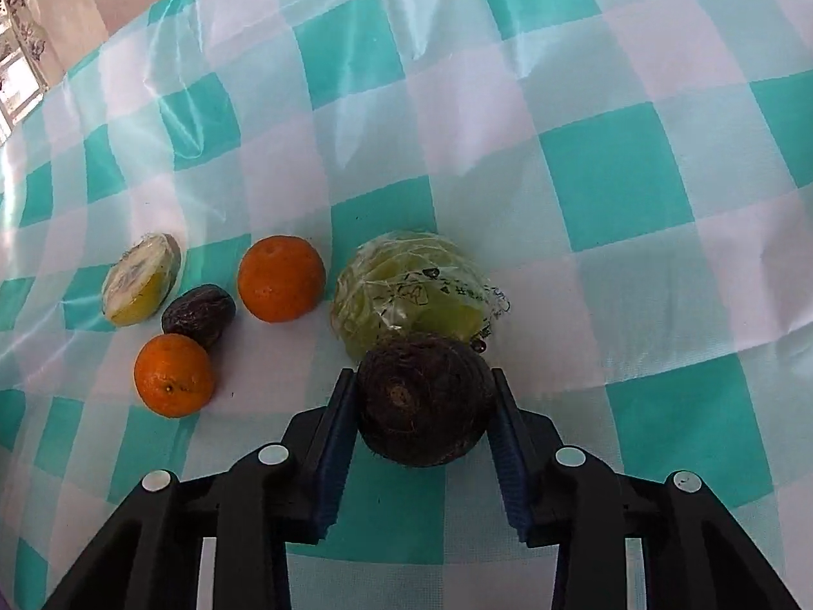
If a plate must go to the left of both the pale cut fruit at (144, 276) and the small dark fruit at (426, 392) in the image, which one must it go beside, the pale cut fruit at (144, 276) or the small dark fruit at (426, 392)?
a. the pale cut fruit b. the small dark fruit
a.

Considering only the small dark fruit at (426, 392) and the pale cut fruit at (144, 276), is the pale cut fruit at (144, 276) in the foreground or the background?
a. the background b. the foreground
a.

A person stands across from the camera looking straight at it. To that person, is the small dark fruit at (426, 392) on the left or right side of the pale cut fruit at (144, 276)?
a. right b. left
b.

